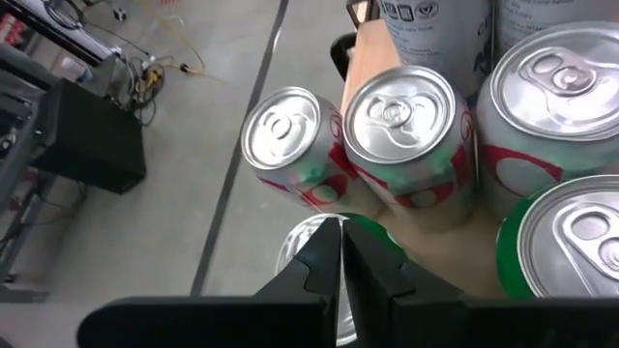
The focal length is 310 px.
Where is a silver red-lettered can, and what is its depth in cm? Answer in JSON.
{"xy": [409, 129], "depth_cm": 14.3}
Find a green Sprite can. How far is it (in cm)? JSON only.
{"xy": [557, 241], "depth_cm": 9.9}
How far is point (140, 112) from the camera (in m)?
2.449
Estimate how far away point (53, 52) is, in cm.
301.0
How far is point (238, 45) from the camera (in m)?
2.167
